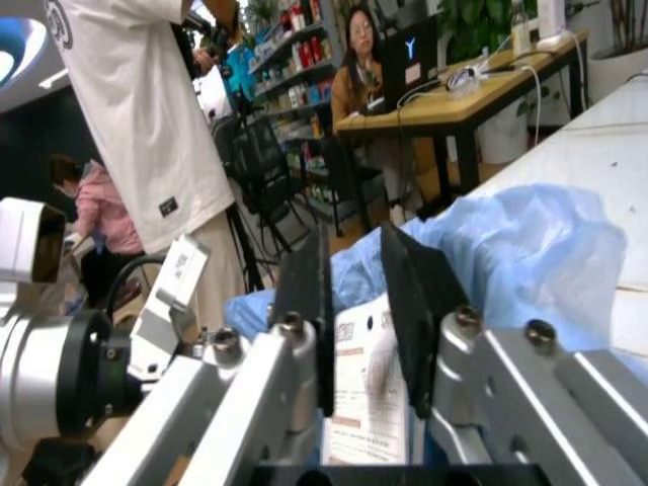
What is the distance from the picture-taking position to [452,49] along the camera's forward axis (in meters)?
2.526

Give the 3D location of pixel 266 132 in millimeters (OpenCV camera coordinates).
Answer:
(-578, -904, 3497)

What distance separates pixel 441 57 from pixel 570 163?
2.453 metres

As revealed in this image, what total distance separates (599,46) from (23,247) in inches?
117.78

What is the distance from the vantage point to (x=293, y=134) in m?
3.304

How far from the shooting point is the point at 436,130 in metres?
1.269

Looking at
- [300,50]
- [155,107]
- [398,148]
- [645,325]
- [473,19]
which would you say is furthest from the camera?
[300,50]

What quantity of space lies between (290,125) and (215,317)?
106.34 inches

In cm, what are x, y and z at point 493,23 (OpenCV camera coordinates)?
(113.7, -109.3, 213.9)

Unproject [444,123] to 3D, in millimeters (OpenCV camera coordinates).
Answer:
(462, -341, 1217)

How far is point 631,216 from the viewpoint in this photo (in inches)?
15.25

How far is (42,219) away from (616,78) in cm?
245.4

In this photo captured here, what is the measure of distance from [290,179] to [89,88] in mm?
2201

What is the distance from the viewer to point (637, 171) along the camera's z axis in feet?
1.475

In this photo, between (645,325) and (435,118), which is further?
(435,118)

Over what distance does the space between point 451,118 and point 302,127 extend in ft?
7.186

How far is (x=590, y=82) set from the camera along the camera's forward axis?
1855 mm

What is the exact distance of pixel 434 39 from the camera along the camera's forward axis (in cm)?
159.0

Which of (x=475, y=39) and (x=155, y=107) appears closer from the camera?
(x=155, y=107)

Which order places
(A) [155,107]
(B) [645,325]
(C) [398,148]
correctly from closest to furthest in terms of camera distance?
(B) [645,325] < (A) [155,107] < (C) [398,148]

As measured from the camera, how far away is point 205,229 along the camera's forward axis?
39.65 inches

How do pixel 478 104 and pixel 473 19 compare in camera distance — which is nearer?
pixel 478 104

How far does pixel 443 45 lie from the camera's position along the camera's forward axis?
8.554 ft
